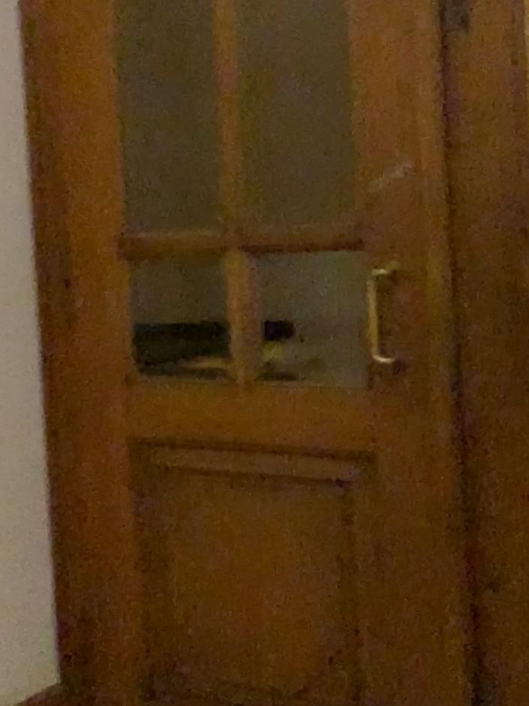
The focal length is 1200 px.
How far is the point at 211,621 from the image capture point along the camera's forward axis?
3.10 m

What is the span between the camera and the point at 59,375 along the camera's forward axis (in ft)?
10.7

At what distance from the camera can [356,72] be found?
2.66 meters

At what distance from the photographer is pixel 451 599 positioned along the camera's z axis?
8.89 ft

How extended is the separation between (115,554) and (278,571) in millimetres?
484

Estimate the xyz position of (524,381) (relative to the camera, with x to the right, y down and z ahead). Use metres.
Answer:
(0.55, 0.06, 2.59)

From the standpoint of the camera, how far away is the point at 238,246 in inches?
112

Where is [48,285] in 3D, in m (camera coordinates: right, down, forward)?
(-0.59, -0.18, 3.26)

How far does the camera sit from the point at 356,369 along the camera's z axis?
2743 millimetres

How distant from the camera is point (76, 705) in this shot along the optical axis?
10.8 ft

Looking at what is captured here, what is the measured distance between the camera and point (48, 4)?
125 inches

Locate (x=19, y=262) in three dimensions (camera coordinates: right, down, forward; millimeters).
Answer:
(-664, -244, 3229)

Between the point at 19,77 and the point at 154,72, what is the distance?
0.40 m

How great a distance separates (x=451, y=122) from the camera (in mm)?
2597
